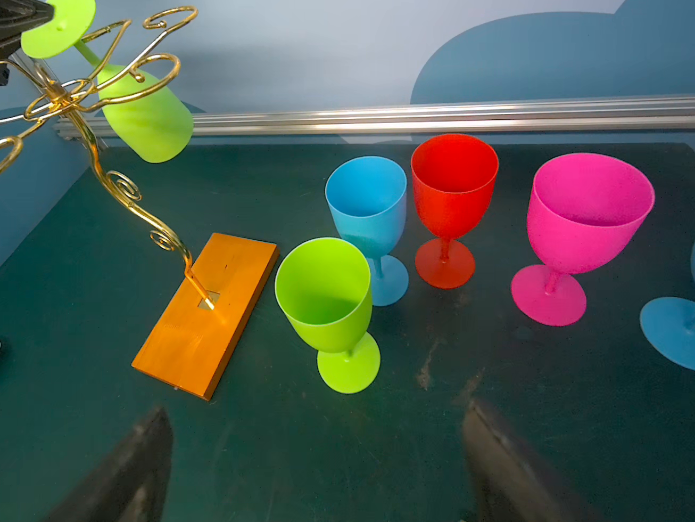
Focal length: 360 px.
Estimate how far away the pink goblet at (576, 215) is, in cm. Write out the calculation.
Physical span ≈ 17.8 cm
Opposite edges: (518, 306), (614, 158)
Span in pixels = √((614 - 518)² + (306 - 158)²) = 176 px
Depth = focal length · physical span / span in pixels = 360 · 17.8 / 176 = 36.4 cm
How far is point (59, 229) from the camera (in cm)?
71.9
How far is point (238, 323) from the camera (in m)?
0.469
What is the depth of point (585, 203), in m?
0.349
